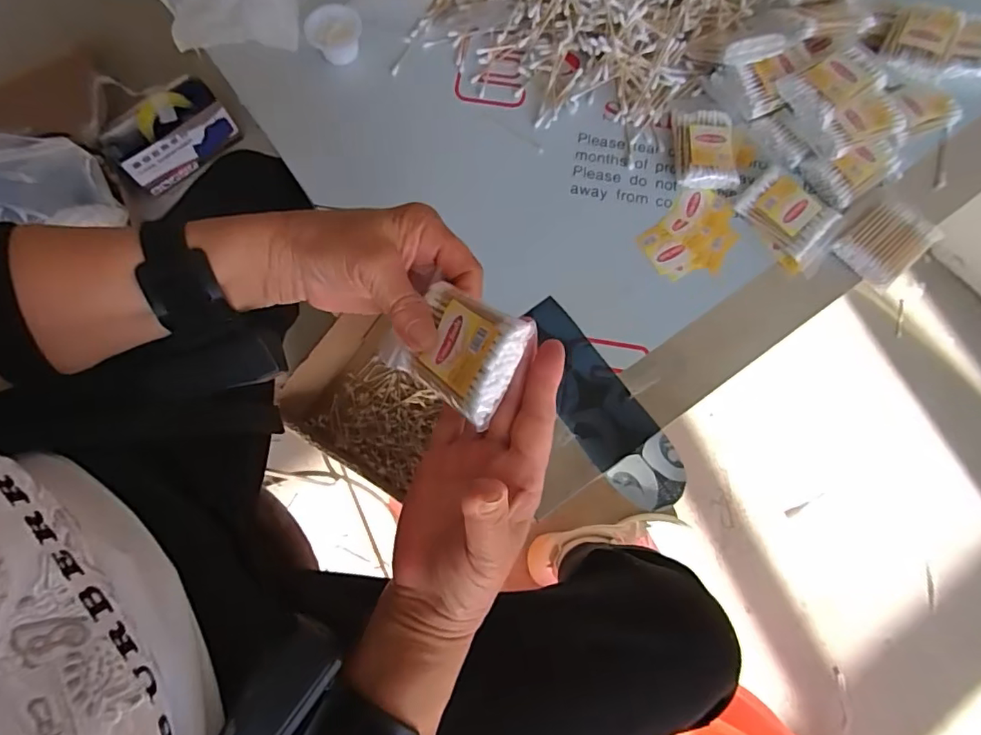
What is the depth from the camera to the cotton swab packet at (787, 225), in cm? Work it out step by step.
Edges: (748, 185), (821, 257)
Physical span across the view ≈ 9.1 cm
Span in the image = √((821 - 748)² + (257 - 185)²) = 103 px
Focal length ≈ 530 px
Distance from the camera = focal length × physical span / span in the image = 530 × 9.1 / 103 = 46.8 cm
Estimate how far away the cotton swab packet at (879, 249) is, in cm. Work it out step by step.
Edges: (855, 273), (918, 212)
Physical span across the view ≈ 7.7 cm
Span in the image = √((918 - 855)² + (273 - 212)²) = 88 px
Distance from the camera = focal length × physical span / span in the image = 530 × 7.7 / 88 = 46.4 cm
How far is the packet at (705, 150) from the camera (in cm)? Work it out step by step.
Edges: (705, 109), (705, 190)
Physical span across the view ≈ 7.4 cm
Span in the image = 190 - 109 = 81 px
Distance from the camera = focal length × physical span / span in the image = 530 × 7.4 / 81 = 48.4 cm
